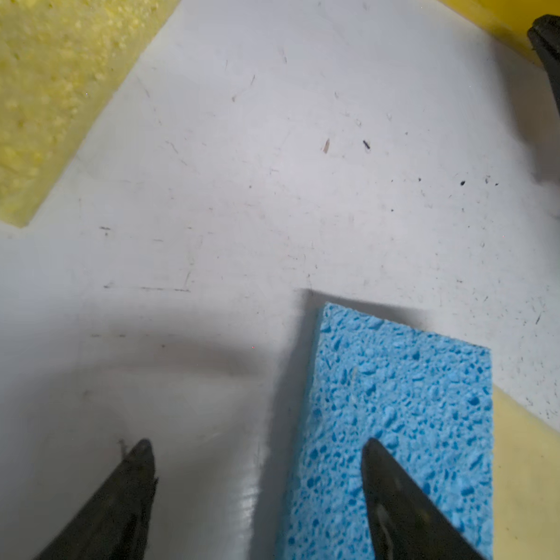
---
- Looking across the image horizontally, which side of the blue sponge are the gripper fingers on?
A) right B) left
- B)
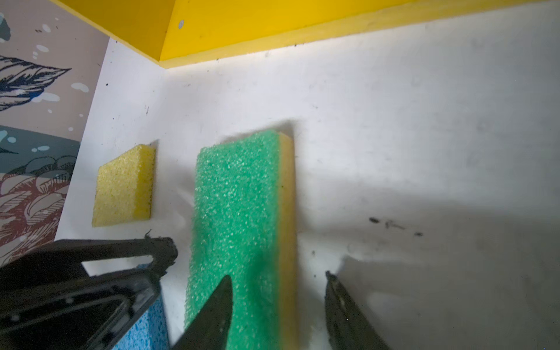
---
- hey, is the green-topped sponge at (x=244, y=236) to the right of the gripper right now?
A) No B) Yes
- A)
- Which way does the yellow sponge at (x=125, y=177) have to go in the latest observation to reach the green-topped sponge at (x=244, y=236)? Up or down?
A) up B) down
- B)
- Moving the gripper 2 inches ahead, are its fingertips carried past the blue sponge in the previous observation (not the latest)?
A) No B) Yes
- B)
